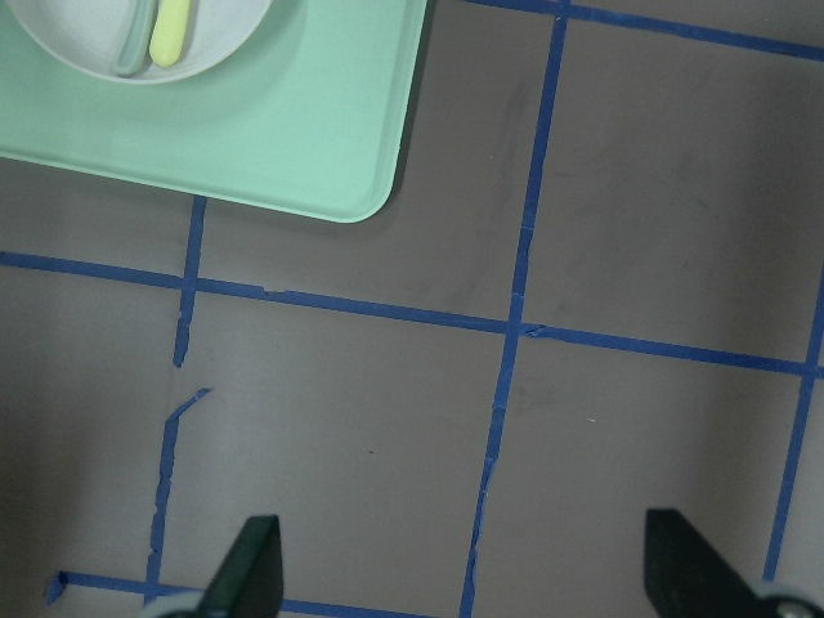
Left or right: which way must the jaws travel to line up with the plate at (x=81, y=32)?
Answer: Left.
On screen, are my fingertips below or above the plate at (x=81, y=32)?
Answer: The fingertips appear below the plate at (x=81, y=32) in the shot.
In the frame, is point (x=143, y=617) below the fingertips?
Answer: Yes.
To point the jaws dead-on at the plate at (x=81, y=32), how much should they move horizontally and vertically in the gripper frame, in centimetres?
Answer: Go 25.3 cm left and 22.9 cm up.
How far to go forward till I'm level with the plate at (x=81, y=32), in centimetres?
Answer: That'd be 28.8 cm.
